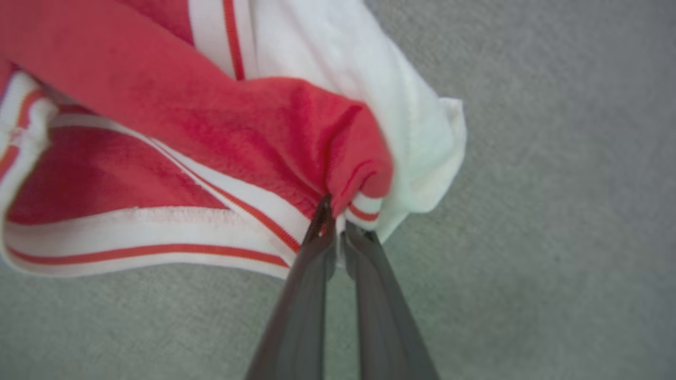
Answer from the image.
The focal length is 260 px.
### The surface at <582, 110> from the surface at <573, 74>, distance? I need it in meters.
0.018

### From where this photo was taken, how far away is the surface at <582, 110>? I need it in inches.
4.6

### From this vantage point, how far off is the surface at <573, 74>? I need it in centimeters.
11.5

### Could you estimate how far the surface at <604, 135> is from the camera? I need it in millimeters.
120

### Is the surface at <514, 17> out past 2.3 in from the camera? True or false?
True

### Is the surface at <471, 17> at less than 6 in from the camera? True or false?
True

